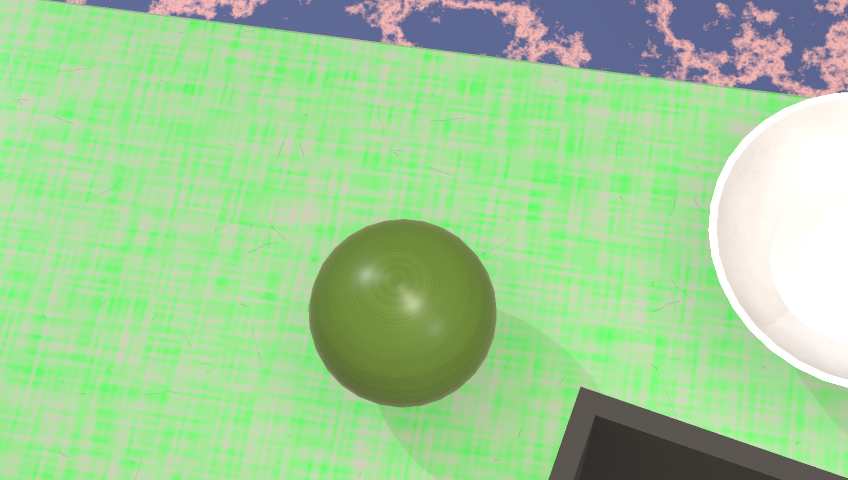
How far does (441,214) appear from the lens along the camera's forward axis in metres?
0.592

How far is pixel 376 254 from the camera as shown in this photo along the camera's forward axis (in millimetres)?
512

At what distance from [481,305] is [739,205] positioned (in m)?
0.123

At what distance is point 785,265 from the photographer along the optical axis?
572 mm

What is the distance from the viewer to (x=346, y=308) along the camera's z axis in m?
0.508

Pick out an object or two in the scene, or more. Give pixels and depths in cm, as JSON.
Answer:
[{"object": "ball", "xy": [402, 313], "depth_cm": 50.2}]

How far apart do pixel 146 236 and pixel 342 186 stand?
0.087m

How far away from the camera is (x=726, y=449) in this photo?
37.7 cm

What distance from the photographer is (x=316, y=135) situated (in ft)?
1.999

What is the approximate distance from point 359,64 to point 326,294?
0.144m

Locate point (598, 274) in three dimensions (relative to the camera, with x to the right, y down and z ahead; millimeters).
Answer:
(73, 14, 579)

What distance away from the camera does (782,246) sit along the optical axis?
57.5cm

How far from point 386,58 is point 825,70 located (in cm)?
83.1

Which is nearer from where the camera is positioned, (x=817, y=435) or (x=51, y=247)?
(x=817, y=435)

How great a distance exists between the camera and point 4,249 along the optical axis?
59.7 cm

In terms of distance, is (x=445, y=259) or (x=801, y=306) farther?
(x=801, y=306)

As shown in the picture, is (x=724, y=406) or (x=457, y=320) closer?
(x=457, y=320)

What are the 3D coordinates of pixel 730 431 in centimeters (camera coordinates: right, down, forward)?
(12.2, 7.6, 55.1)
